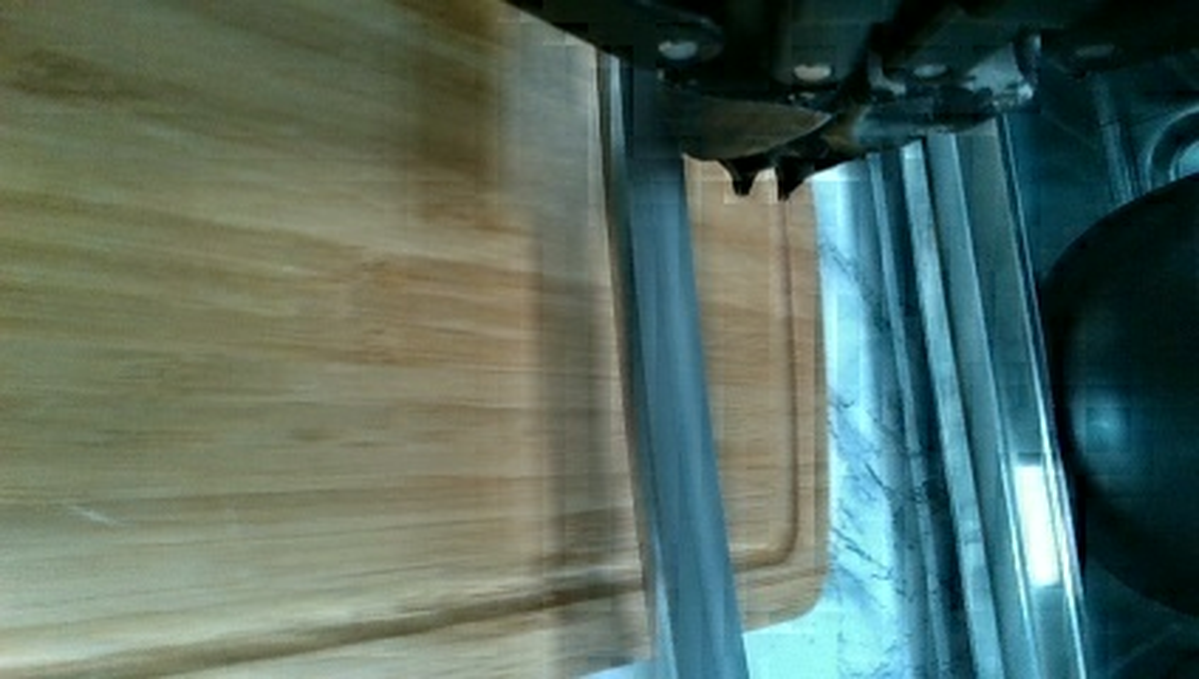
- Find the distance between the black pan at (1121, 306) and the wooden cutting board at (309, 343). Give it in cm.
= 26.3
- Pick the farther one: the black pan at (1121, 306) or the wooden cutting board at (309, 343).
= black pan
